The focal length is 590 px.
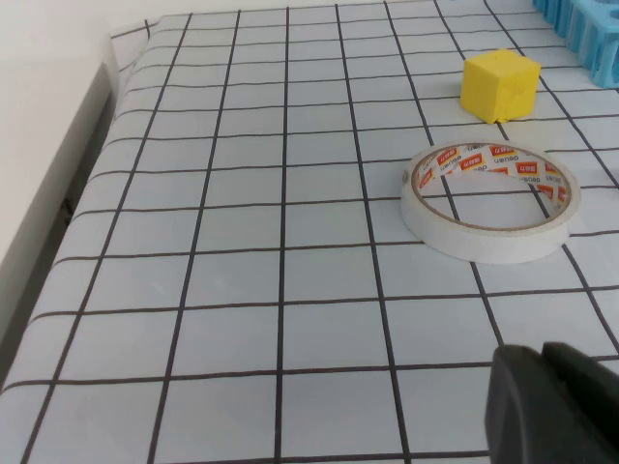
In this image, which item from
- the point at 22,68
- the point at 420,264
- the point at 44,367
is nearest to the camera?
the point at 44,367

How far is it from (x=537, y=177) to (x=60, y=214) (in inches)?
14.85

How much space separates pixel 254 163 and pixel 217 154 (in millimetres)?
31

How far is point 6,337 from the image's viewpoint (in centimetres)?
39.0

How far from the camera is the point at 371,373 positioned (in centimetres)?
26.0

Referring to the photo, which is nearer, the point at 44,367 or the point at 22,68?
the point at 44,367

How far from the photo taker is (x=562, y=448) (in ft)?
0.248

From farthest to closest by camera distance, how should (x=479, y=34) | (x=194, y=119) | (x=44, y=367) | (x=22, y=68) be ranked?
1. (x=22, y=68)
2. (x=479, y=34)
3. (x=194, y=119)
4. (x=44, y=367)

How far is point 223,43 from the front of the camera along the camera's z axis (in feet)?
1.870

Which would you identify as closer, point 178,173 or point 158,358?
point 158,358

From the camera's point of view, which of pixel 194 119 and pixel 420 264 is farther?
pixel 194 119

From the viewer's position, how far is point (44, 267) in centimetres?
45.3

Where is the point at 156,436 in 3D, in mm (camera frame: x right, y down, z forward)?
(-63, 81, 241)

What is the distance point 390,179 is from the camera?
1.234ft

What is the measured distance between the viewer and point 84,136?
57.8 centimetres

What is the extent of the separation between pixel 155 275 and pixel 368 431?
0.144m

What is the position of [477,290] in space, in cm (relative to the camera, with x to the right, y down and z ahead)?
(8.3, 2.6, 29.6)

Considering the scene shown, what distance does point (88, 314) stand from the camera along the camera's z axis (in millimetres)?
296

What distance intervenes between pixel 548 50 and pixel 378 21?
0.167 metres

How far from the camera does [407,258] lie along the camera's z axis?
1.040ft

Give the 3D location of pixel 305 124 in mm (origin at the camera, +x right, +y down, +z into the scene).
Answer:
(-5, -85, 438)

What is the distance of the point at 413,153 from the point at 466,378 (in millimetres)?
186

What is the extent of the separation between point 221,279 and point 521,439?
24.1 centimetres
